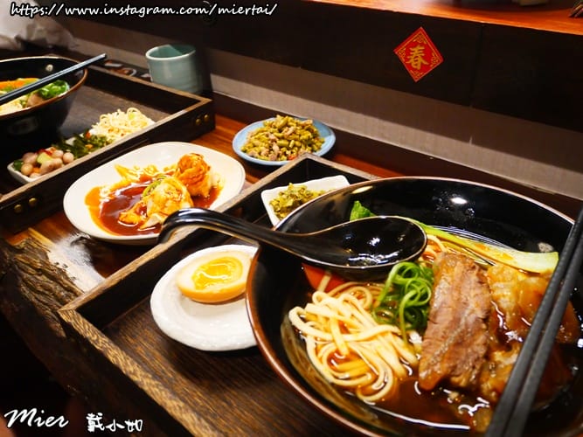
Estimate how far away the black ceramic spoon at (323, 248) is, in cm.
31.8
